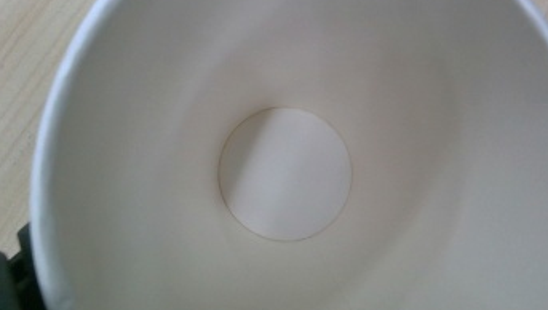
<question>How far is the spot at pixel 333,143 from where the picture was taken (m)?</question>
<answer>It's roughly 0.149m from the lens.</answer>
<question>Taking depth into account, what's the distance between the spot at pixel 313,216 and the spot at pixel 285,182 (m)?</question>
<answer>I'd say 0.018m.</answer>
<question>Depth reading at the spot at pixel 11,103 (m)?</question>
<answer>Maybe 0.155m.</answer>
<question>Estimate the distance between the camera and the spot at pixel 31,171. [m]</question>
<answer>0.154m, roughly.</answer>
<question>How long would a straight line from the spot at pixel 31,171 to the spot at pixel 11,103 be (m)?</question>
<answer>That's roughly 0.032m.</answer>
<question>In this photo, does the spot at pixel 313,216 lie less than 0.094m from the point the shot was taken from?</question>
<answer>Nope.</answer>
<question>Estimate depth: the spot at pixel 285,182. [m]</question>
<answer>0.143m from the camera.</answer>
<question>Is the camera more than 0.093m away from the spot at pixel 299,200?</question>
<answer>Yep.</answer>
